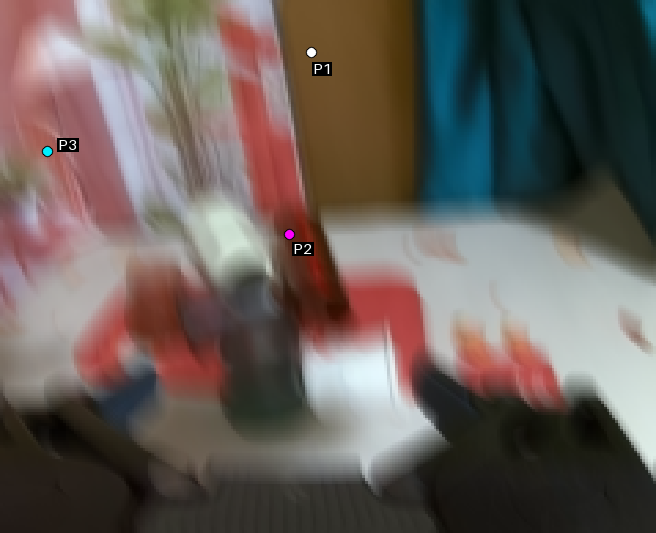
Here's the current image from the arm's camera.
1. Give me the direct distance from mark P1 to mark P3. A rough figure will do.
62 cm
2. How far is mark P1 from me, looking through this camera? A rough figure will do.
61 cm
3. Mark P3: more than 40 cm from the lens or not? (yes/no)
yes
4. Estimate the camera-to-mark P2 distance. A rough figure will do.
46 cm
